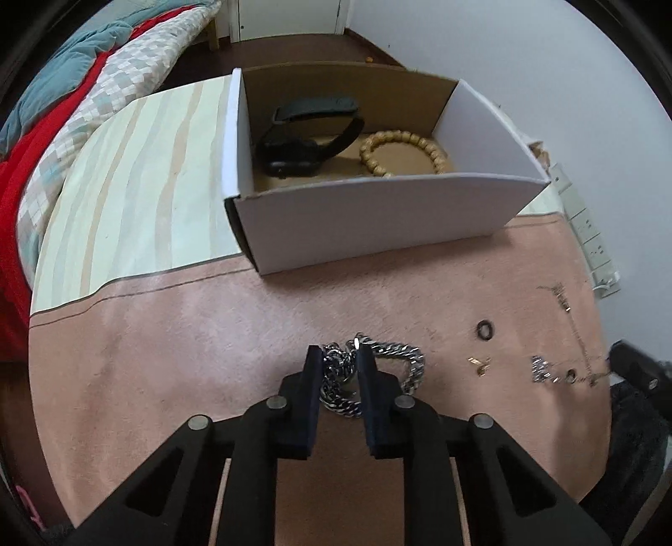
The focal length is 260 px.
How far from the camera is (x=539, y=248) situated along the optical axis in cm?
18.6

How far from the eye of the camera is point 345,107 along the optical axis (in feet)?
0.422

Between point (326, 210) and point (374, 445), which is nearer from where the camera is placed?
point (374, 445)

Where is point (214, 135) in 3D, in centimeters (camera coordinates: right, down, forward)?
(-10.9, -13.1, 17.9)

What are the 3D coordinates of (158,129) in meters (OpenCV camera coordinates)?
(-0.183, -0.158, 0.178)

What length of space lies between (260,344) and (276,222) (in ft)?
0.220

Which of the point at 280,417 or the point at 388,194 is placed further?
the point at 388,194

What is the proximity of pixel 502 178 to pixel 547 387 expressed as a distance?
162 millimetres

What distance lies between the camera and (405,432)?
68 millimetres

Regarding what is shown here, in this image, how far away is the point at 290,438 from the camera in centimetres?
6.6

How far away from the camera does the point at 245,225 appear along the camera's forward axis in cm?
9.3

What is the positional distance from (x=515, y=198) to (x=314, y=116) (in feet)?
0.437

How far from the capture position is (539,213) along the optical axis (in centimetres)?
20.5

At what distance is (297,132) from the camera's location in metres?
0.177

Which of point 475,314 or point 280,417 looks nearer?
point 280,417

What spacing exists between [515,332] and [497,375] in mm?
37

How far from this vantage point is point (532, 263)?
17.8 cm

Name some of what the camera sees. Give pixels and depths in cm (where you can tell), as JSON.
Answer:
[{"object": "wooden bead bracelet", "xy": [403, 151]}, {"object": "black watch", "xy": [303, 139]}, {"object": "thick silver chain bracelet", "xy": [399, 366]}, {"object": "white cardboard box", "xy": [378, 223], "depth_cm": 12.0}, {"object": "pink mat", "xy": [189, 345], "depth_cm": 12.3}]
